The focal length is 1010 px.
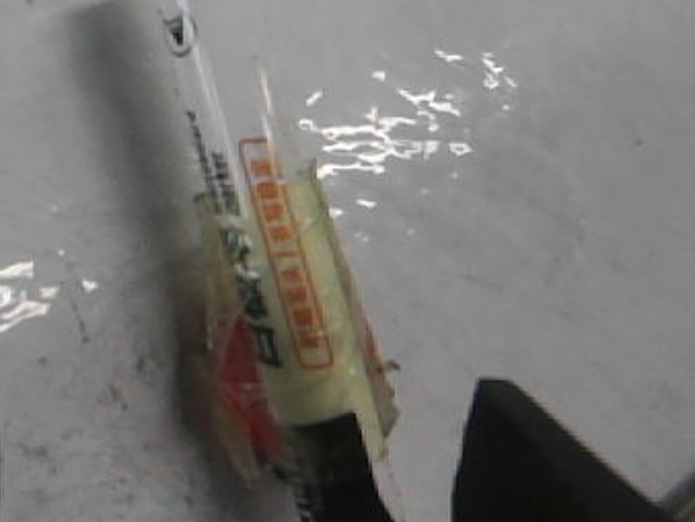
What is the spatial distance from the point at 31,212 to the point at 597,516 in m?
0.096

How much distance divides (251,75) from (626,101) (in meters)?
0.133

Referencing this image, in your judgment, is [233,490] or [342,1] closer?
[233,490]

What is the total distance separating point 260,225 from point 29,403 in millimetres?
45

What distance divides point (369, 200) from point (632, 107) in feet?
0.280

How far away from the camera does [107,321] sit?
0.517ft

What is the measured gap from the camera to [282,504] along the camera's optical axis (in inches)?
6.95

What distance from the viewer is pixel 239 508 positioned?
171 millimetres

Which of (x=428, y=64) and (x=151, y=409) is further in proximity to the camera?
(x=428, y=64)

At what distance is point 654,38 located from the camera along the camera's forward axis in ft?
0.835

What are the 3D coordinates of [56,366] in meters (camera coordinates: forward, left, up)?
(0.152, 0.044, -0.016)

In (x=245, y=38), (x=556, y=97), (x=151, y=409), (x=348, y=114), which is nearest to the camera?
(x=245, y=38)

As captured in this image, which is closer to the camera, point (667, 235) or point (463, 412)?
point (463, 412)

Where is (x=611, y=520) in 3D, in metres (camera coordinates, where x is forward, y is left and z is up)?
(0.090, -0.021, -0.021)

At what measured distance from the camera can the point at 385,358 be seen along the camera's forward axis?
19.2 cm

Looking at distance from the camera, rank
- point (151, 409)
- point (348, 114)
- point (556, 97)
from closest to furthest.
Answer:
point (151, 409), point (348, 114), point (556, 97)

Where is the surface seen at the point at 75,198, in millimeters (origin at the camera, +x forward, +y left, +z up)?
(155, 43, 10)

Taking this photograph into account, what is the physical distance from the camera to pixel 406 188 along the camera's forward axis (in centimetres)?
19.9

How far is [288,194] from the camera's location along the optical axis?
14.1cm

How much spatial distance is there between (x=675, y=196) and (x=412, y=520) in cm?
10.9

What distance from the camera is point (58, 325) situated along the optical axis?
6.00 inches

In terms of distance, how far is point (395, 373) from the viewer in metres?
0.194
